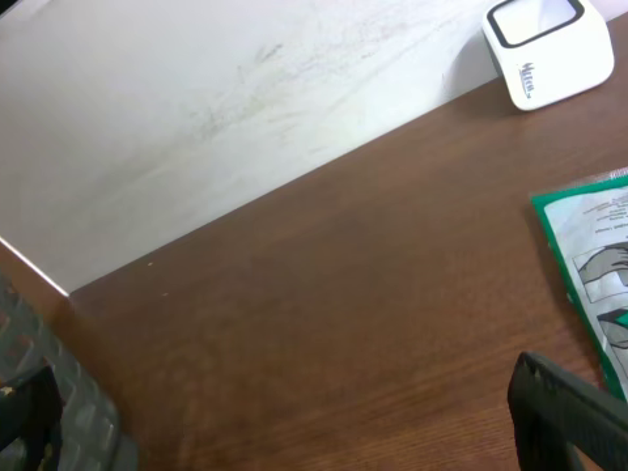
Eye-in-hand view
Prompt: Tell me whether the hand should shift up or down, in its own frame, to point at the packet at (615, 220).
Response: Go down.

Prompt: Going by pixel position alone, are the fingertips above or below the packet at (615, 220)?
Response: The fingertips appear below the packet at (615, 220) in the camera image.

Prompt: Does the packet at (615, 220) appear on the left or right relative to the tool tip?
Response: Going by the photo, right.

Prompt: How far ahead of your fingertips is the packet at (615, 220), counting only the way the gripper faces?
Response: 17.1 cm from the fingertips.

